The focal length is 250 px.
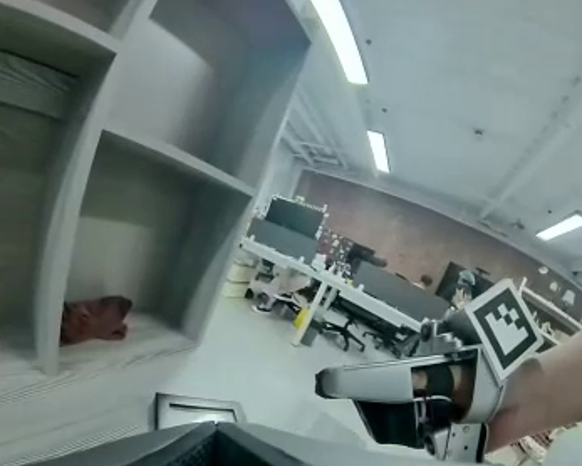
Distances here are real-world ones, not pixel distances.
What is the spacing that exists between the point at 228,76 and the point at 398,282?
2.120m

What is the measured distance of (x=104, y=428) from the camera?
0.152 meters

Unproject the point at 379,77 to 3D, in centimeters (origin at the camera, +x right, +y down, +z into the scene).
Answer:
(103.7, -173.6, 279.1)

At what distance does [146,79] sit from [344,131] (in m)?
4.220

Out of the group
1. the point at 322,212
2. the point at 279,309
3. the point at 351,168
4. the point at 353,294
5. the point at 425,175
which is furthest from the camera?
the point at 351,168

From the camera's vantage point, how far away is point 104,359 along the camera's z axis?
241 millimetres

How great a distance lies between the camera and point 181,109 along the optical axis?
0.380 metres

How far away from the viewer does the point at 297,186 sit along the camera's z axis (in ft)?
18.559

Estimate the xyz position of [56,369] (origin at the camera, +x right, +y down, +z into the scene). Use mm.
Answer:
(-255, 143, 172)

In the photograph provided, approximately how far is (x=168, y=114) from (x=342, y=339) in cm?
337.1

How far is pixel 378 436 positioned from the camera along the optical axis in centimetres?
19.4

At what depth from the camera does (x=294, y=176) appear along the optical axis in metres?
5.475

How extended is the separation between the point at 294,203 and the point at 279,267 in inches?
29.90

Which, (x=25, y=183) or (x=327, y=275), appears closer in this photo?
(x=25, y=183)

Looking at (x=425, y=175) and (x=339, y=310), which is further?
(x=425, y=175)

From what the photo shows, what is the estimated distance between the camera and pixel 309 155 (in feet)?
17.134

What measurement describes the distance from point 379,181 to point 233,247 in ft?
16.764

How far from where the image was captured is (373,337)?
3.768m

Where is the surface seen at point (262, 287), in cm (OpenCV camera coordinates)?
(-33.9, 66.8, 307.5)

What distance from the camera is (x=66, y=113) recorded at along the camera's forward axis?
220 mm

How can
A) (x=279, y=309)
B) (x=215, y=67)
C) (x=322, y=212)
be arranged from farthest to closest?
(x=279, y=309) → (x=322, y=212) → (x=215, y=67)

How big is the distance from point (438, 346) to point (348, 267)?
2.421 meters

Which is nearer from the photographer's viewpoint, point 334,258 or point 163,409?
point 163,409
